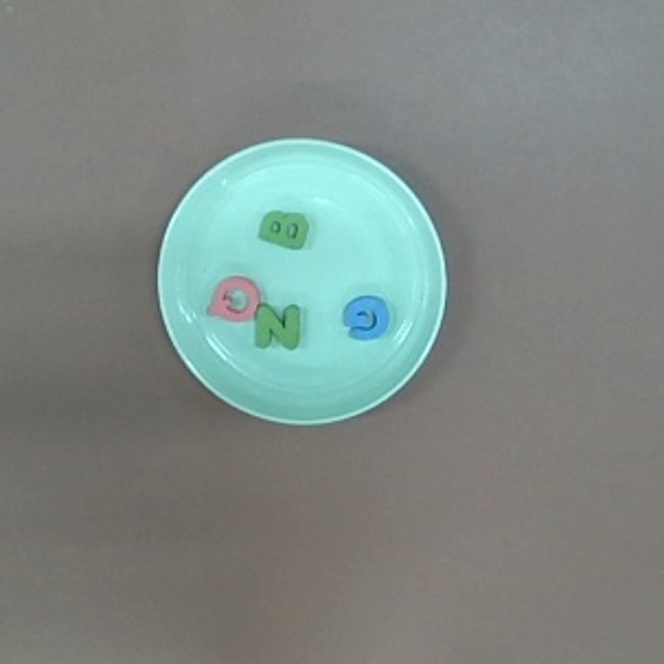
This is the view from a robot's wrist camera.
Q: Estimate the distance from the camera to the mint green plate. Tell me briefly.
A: Somewhere near 60.2 centimetres.
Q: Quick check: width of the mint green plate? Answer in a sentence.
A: I'd put it at 19.9 centimetres.
